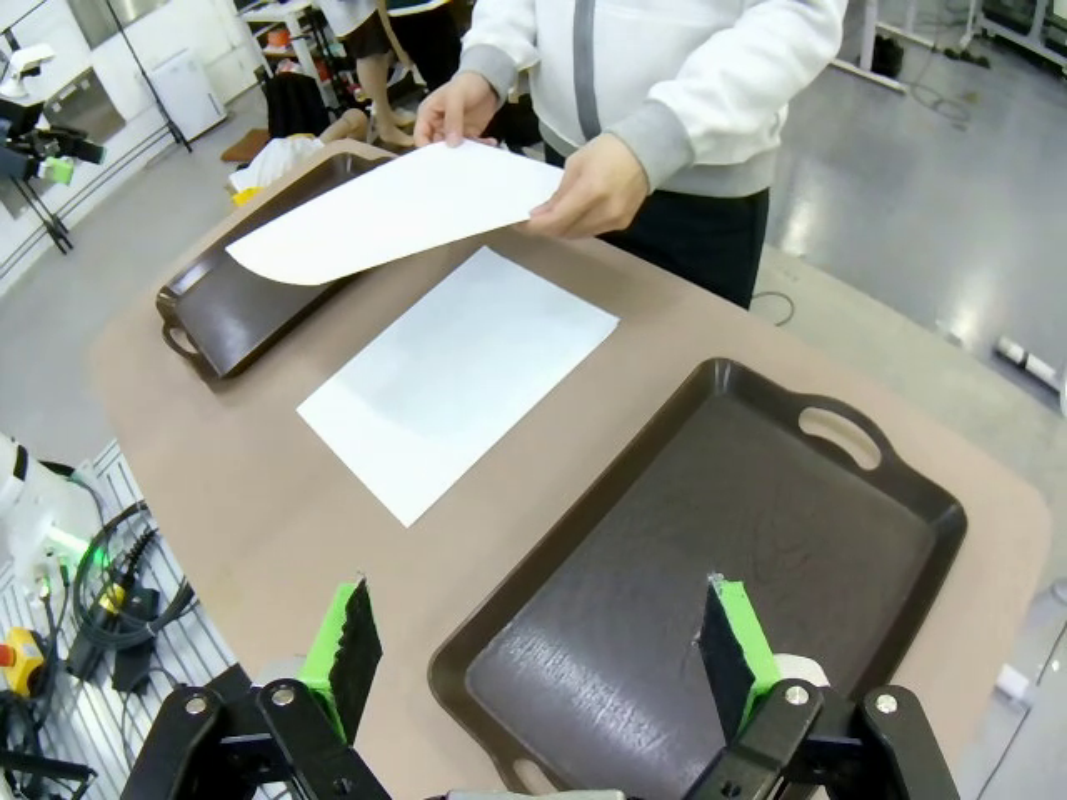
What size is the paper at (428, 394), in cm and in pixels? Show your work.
True span ≈ 29.6 cm
Opposite edges: (351, 469), (546, 282)
Apparent span = sqrt((546 - 351)^2 + (469 - 282)^2) = 270 px
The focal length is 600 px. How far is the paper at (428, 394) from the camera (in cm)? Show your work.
Distance = focal length * true span / apparent span = 600 * 29.6 / 270 = 65.8 cm
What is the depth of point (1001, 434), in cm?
138.0
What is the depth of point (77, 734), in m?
0.58
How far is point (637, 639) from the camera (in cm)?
44.2
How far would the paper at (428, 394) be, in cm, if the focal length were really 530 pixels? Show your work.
Distance = focal length * true span / apparent span = 530 * 29.6 / 270 = 58.1 cm
